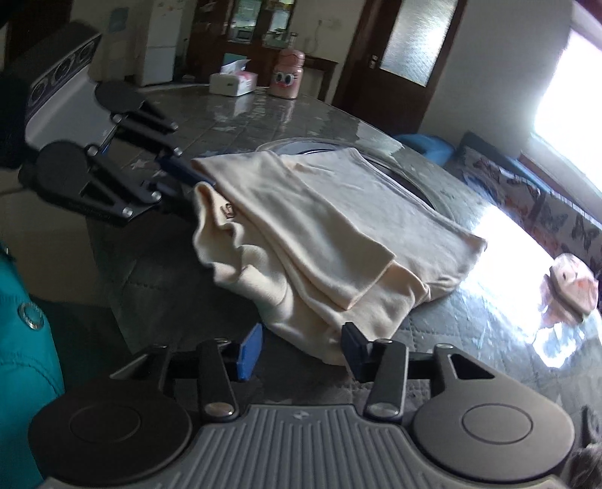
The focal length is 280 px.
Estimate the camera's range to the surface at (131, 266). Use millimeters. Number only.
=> 195
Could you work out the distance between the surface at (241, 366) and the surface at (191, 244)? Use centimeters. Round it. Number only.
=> 16
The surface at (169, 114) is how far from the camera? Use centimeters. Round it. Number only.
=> 45
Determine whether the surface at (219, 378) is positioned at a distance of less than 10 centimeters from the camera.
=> Yep.
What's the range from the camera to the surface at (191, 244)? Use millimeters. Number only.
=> 227
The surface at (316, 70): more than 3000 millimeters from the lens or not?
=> Nope.
